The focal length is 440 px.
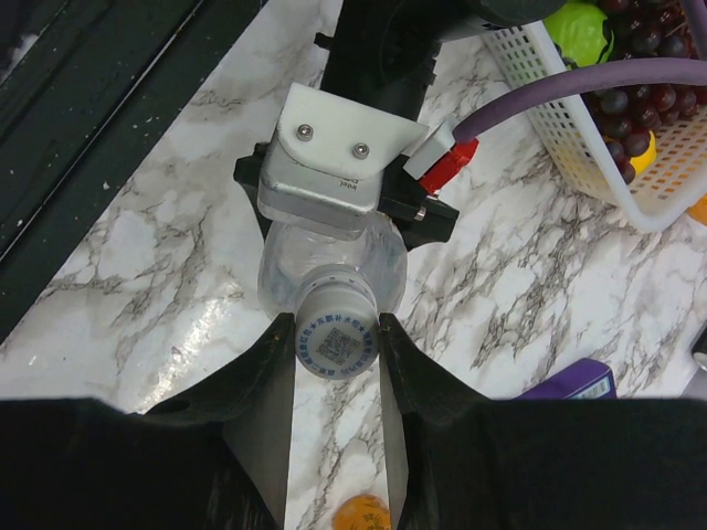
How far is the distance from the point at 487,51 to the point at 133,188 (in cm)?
34.7

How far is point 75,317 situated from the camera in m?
0.34

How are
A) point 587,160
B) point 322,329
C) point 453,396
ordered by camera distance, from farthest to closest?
1. point 587,160
2. point 322,329
3. point 453,396

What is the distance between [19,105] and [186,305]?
18.7 cm

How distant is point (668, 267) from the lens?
1.804ft

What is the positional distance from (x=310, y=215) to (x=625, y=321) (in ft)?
1.75

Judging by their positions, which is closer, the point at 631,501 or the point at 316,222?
the point at 631,501

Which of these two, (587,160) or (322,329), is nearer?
(322,329)

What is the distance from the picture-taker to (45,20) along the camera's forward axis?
0.994ft

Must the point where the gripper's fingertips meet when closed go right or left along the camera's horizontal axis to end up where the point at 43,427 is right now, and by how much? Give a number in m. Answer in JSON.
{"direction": "left", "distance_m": 0.019}

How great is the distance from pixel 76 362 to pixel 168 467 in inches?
14.34

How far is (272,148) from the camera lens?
0.15 m

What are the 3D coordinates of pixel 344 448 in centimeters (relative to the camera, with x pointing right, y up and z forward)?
(-1.3, -18.4, 43.9)

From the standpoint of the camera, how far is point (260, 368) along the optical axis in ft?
0.32

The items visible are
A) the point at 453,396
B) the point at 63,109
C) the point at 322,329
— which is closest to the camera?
the point at 453,396

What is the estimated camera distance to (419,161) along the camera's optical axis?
0.14 metres

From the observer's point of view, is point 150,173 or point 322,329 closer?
point 322,329

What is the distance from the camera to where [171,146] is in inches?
13.54

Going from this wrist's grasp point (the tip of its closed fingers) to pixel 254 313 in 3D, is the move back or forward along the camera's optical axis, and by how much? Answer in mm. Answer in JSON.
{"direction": "forward", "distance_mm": 238}

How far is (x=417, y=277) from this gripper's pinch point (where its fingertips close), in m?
0.29

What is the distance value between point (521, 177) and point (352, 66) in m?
0.30

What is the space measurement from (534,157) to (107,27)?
1.319ft

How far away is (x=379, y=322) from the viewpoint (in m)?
0.14

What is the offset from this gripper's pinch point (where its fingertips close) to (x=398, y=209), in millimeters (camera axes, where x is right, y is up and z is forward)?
(21, 40, 7)

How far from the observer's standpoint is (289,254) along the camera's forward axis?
0.561ft

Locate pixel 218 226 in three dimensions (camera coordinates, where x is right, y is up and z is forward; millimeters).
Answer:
(-117, 34, 365)

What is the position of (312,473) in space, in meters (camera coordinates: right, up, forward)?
(-0.044, -0.206, 0.431)
